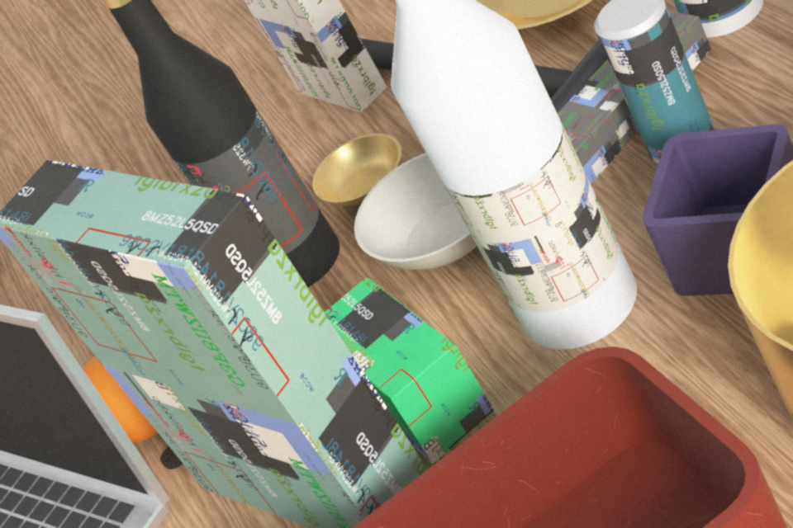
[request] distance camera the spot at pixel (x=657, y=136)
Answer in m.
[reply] 1.202 meters
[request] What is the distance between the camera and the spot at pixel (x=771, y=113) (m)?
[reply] 1.221 meters
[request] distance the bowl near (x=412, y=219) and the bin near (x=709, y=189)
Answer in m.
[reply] 0.256 meters
